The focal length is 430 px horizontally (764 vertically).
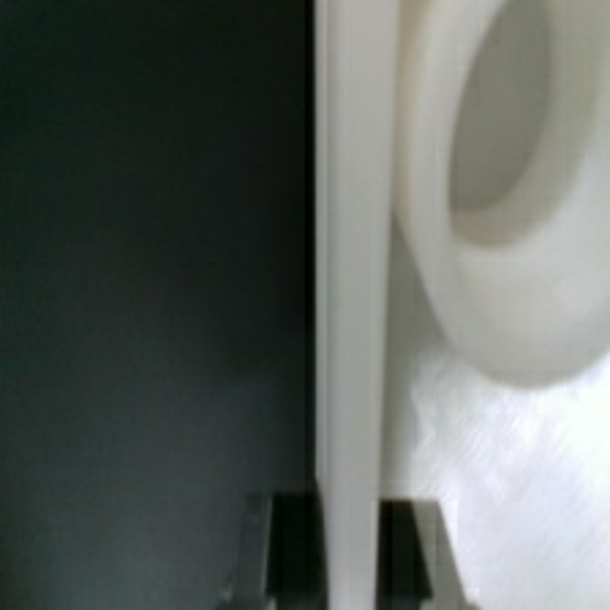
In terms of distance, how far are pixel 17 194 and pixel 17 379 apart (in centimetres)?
2.4

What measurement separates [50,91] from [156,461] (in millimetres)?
51

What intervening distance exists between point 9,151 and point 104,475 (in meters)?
0.045

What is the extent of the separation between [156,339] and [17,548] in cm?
4.5

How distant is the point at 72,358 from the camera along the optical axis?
0.319 feet

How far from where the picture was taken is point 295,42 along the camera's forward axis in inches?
3.63

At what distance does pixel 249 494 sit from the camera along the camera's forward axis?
0.108 meters

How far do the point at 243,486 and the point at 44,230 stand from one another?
55mm

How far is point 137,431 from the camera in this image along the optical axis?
0.102m

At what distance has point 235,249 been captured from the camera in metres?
0.098

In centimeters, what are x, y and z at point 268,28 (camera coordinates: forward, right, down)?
(9.1, -0.9, -3.2)

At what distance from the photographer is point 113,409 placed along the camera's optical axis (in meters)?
0.100

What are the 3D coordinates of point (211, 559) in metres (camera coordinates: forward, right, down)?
(0.109, -0.025, 0.037)

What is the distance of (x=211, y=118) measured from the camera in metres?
0.092

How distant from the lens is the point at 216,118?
9.3 centimetres

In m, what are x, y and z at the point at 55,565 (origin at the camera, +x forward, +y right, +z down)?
(0.105, -0.062, 0.036)

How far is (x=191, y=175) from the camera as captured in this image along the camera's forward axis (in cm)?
9.4
